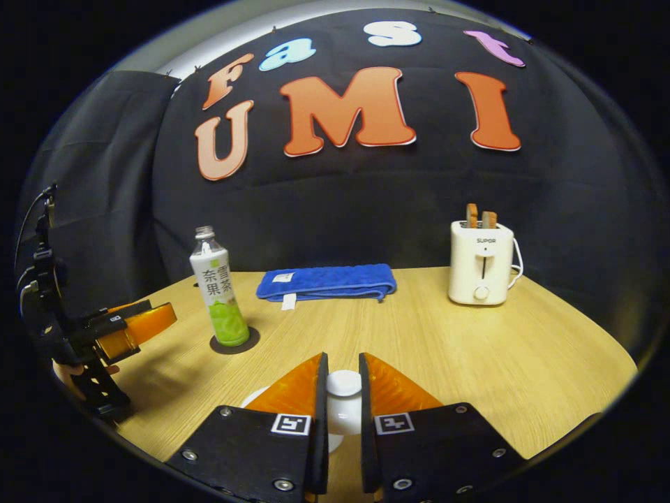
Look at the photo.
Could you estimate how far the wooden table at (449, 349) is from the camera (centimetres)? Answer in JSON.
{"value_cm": 27.8}

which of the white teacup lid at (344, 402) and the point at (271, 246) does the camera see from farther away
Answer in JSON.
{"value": "point at (271, 246)"}

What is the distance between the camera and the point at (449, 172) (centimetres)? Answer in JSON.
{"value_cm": 53.8}

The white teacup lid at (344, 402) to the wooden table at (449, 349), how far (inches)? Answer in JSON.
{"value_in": 10.2}

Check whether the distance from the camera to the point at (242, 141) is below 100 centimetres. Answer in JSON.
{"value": true}

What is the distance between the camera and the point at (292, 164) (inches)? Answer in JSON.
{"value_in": 25.8}

